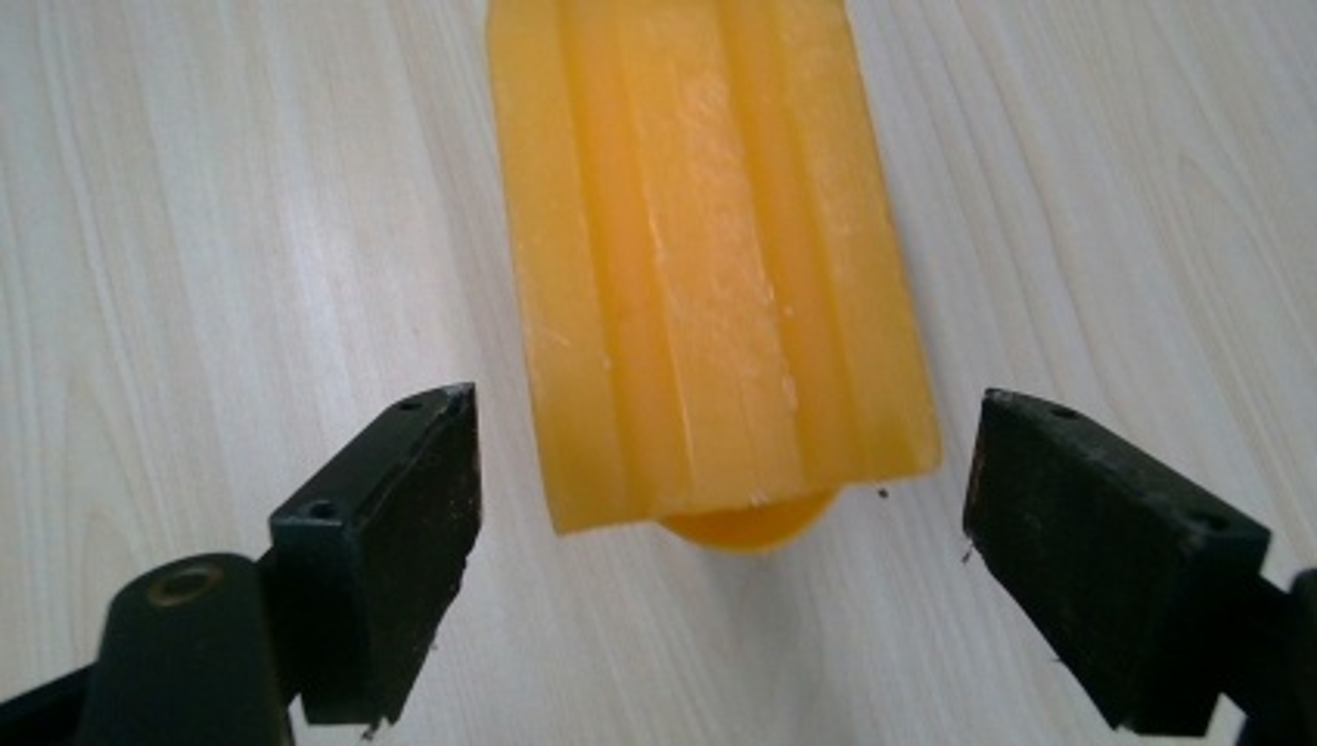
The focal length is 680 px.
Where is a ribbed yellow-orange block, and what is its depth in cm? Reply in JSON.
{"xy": [725, 359], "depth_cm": 11.9}
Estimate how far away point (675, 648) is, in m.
0.19
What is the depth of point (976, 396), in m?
0.20
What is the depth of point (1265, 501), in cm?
20.2
